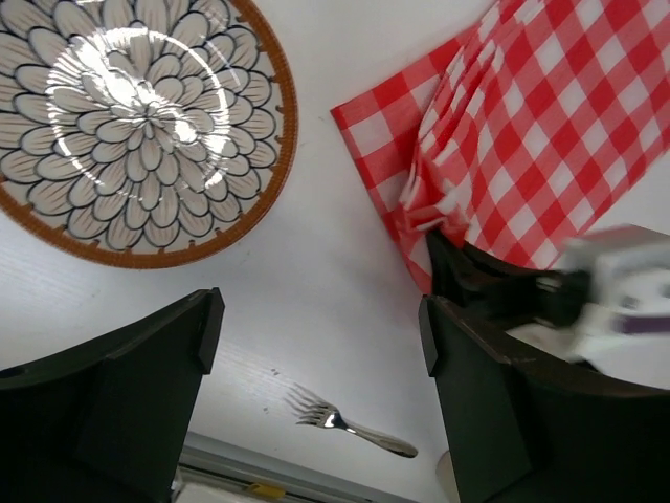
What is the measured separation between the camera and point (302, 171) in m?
0.349

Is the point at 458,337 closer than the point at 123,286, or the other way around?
the point at 458,337

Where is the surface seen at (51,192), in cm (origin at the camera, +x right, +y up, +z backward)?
(-18.6, 4.1, -26.8)

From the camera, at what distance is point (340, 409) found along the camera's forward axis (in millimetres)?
436

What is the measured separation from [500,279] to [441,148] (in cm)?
16.0

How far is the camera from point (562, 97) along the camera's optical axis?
427 millimetres

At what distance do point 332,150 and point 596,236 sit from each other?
0.227 metres

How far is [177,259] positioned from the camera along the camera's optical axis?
294 mm

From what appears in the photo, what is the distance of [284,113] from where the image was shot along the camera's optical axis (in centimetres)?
29.9

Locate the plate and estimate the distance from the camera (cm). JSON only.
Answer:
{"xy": [136, 126], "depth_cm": 28.5}

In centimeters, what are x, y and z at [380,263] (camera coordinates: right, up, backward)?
(4.5, -0.8, -40.5)

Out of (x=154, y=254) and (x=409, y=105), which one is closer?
(x=154, y=254)

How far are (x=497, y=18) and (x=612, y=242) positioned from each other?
0.297m

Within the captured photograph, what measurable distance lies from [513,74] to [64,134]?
38.9 cm

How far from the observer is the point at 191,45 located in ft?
0.929

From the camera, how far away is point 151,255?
0.290 m

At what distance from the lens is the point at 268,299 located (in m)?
0.369

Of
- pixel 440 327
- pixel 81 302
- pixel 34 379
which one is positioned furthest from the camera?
pixel 81 302
